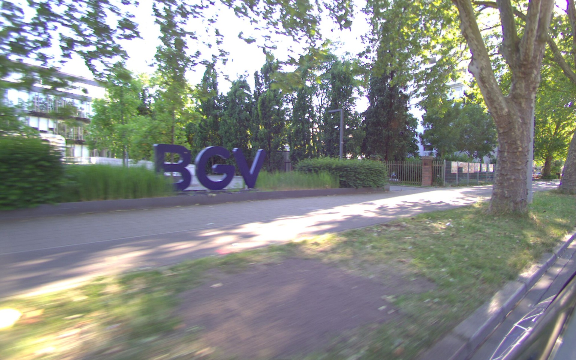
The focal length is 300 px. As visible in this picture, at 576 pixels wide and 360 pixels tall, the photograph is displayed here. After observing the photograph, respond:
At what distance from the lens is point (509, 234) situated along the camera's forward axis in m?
6.45

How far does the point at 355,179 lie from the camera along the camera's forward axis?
14.7 m

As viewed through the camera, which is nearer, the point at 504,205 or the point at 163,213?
the point at 163,213

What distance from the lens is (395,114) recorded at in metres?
25.6

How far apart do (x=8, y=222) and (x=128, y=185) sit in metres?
2.68

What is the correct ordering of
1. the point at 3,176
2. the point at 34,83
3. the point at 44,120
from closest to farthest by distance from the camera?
the point at 3,176, the point at 34,83, the point at 44,120

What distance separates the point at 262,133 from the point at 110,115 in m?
12.4

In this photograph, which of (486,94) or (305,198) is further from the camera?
(305,198)

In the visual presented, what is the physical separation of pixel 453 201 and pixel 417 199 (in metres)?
1.35

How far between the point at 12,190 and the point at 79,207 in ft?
4.33

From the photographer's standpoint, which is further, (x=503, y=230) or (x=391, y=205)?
(x=391, y=205)

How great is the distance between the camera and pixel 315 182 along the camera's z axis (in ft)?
43.8

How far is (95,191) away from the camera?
7762mm

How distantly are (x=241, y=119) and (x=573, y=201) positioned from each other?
80.8 ft

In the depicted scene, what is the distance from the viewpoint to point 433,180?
22415 mm

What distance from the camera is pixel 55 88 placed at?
8.09 metres

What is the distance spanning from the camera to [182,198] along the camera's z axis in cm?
906

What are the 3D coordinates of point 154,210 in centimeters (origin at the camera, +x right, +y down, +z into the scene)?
(-345, 87, 792)

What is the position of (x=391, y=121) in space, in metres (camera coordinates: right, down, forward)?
(9.26, -4.54, 25.70)

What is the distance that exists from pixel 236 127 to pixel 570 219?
983 inches

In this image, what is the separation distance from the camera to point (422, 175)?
74.9 feet

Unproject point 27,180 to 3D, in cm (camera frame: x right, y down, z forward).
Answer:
(-577, 9, 668)

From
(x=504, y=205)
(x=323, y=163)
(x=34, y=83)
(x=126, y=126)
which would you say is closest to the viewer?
(x=34, y=83)
